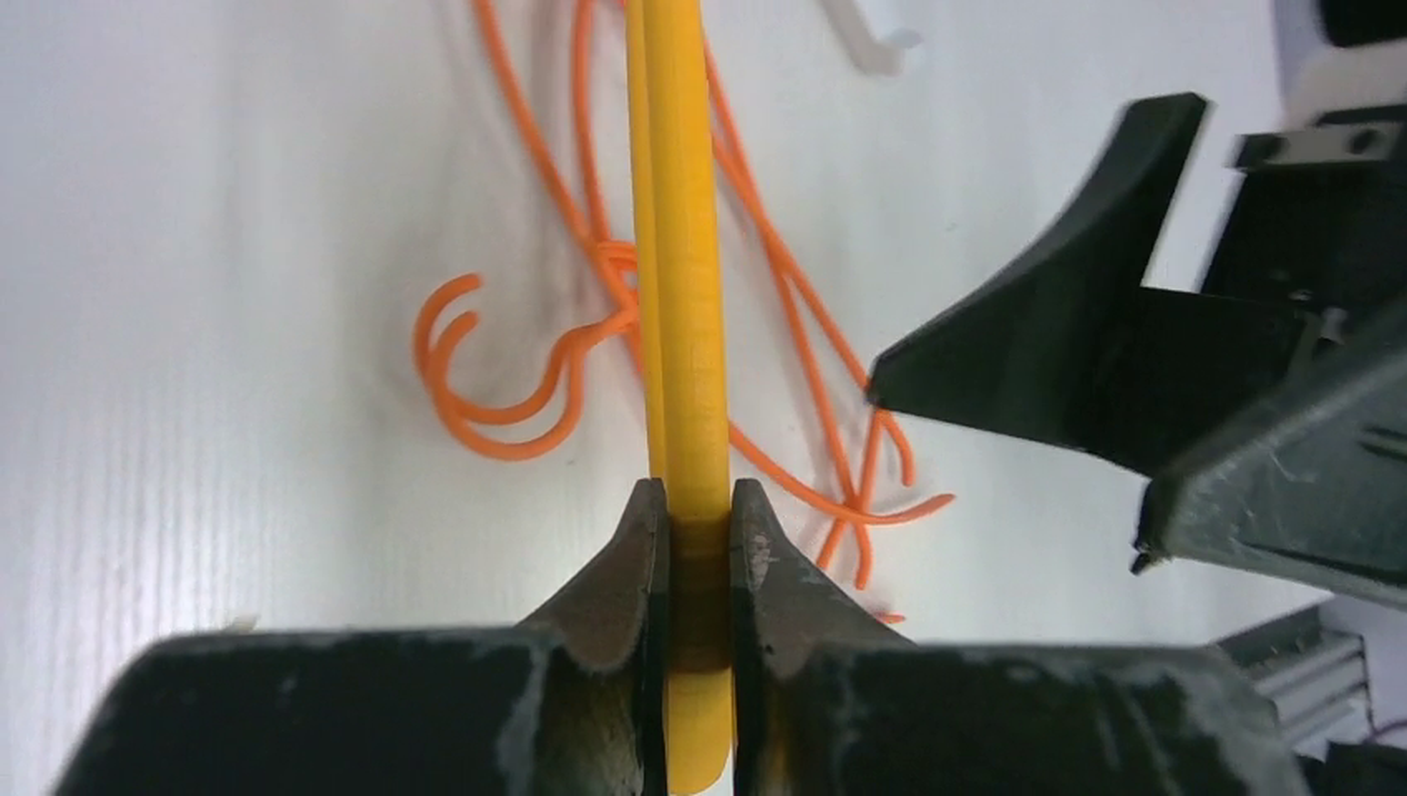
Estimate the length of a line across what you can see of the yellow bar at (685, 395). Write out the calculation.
Physical size ≈ 1.0 cm
Edge pixels: (663, 396), (725, 394)
Size in the image = √((725 − 663)² + (396 − 394)²) = 62 px
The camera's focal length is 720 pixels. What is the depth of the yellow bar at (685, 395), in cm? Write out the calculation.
Depth = focal length × physical size ÷ size in the image = 720 × 1.0 ÷ 62 = 11.6 cm
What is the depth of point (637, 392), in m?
0.33
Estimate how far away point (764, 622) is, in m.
0.08
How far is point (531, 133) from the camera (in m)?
0.30
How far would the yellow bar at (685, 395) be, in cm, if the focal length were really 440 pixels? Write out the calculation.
Depth = focal length × physical size ÷ size in the image = 440 × 1.0 ÷ 62 = 7.1 cm
